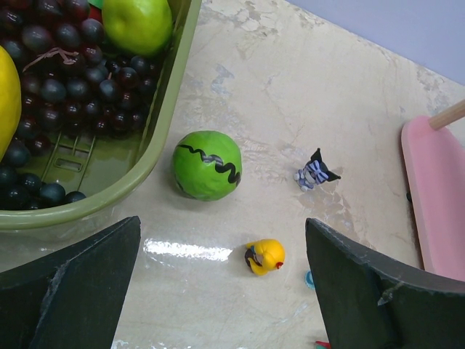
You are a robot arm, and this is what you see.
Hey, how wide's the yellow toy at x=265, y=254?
35 mm
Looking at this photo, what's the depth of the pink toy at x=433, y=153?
550 mm
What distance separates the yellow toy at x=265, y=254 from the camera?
307 mm
